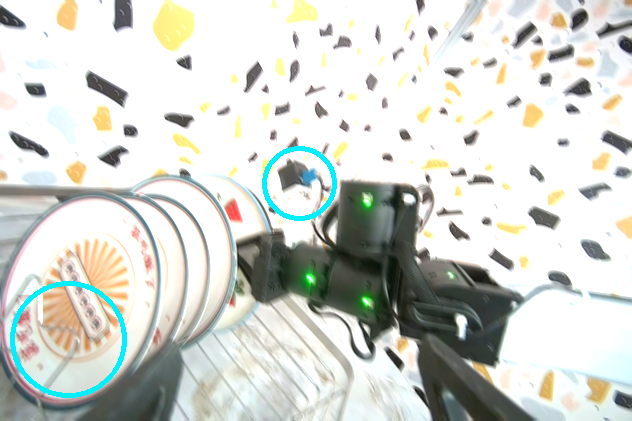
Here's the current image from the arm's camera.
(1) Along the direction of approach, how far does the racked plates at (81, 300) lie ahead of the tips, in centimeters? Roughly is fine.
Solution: 12
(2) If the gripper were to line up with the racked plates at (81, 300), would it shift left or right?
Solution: left
